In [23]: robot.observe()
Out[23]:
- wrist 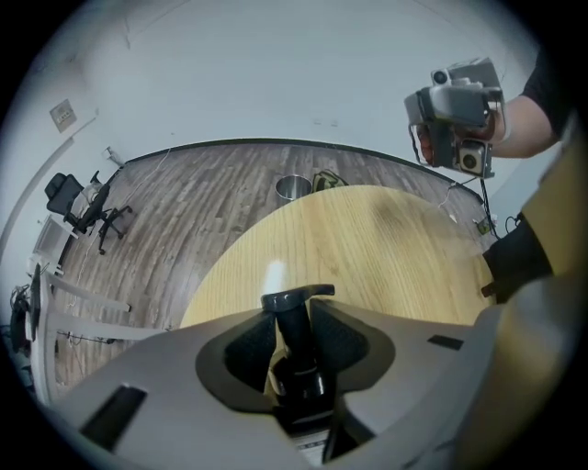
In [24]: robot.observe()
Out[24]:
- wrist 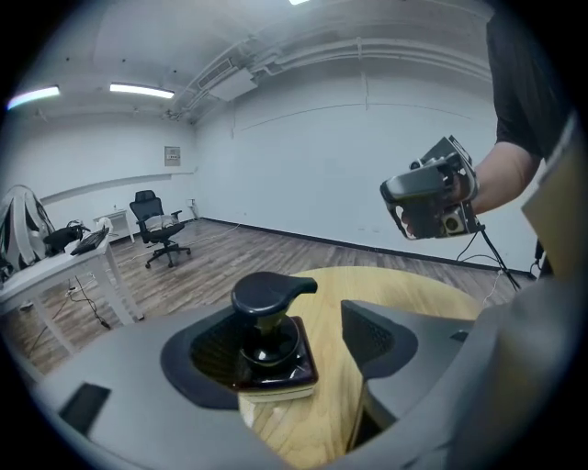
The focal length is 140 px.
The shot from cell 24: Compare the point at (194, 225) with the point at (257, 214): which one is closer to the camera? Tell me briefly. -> The point at (257, 214) is closer to the camera.
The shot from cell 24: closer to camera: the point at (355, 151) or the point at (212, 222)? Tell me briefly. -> That's the point at (355, 151).
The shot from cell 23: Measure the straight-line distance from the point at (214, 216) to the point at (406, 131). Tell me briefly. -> About 2.67 m.
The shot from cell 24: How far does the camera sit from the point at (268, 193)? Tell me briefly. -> That's 2.64 m.
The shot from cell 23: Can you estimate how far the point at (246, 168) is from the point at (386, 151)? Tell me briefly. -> Looks like 2.05 m.
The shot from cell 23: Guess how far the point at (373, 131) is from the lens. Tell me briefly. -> Estimated at 1.53 m.
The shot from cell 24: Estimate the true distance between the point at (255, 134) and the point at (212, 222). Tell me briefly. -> About 2.65 m apart.
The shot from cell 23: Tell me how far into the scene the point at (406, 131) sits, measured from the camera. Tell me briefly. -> Close to 1.39 m.
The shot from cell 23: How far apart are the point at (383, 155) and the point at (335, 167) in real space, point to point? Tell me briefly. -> My estimate is 0.96 m.
